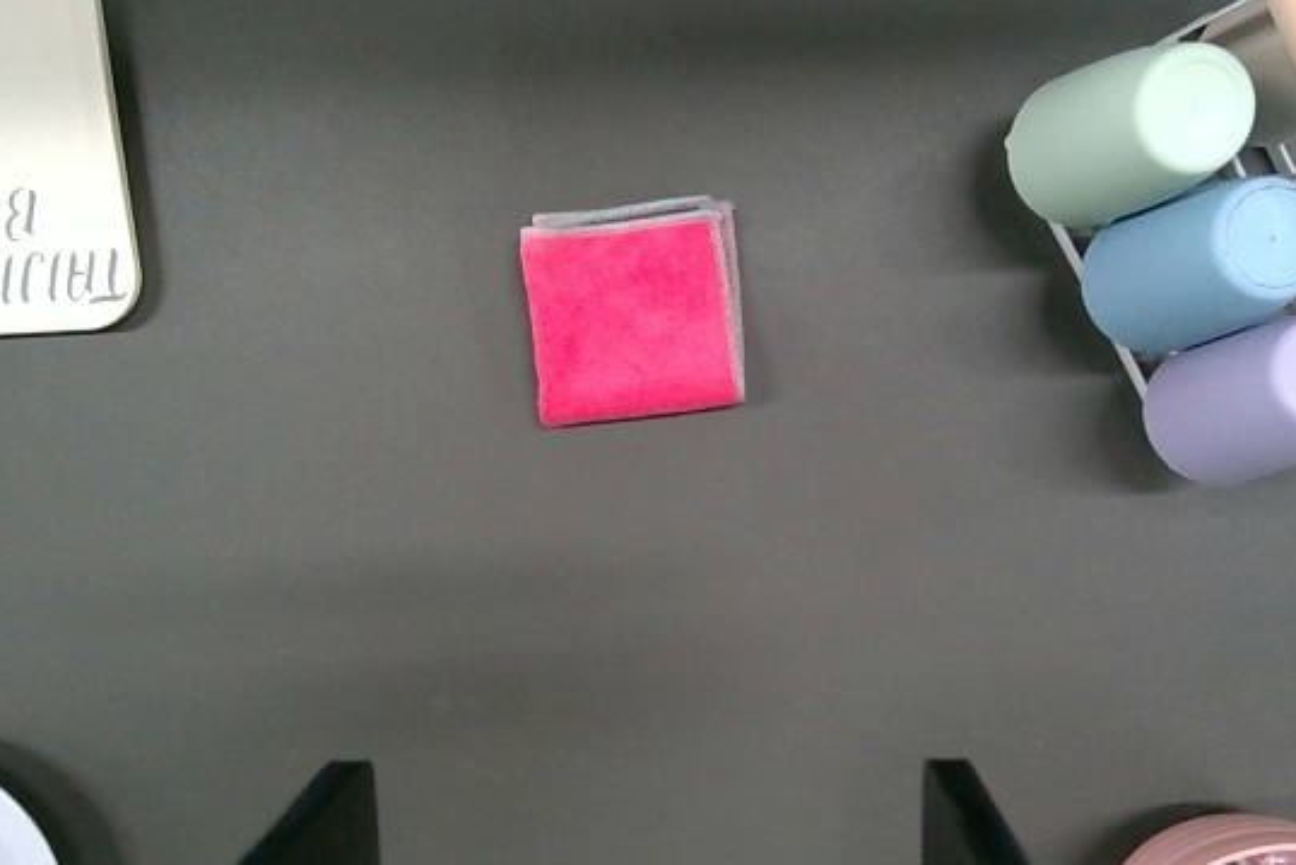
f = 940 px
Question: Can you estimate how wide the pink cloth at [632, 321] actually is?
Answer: About 12.1 centimetres.

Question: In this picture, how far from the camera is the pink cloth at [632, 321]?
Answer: About 53.9 centimetres.

